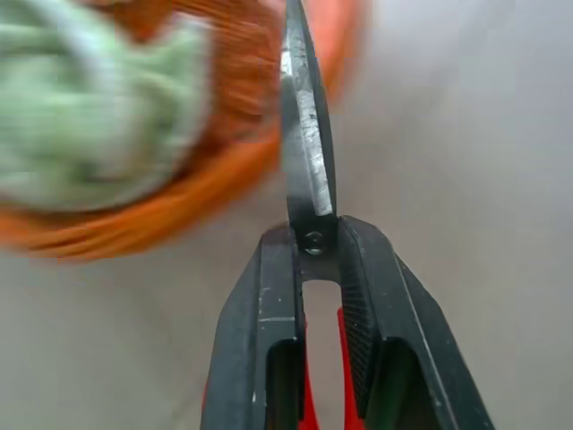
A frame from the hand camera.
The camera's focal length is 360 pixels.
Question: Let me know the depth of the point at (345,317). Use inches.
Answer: 2.9 in

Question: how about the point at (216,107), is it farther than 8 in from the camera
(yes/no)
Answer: no

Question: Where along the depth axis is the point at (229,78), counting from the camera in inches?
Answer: 6.5 in

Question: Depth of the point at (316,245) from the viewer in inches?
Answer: 3.7 in

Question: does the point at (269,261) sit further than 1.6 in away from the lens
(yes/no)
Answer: yes

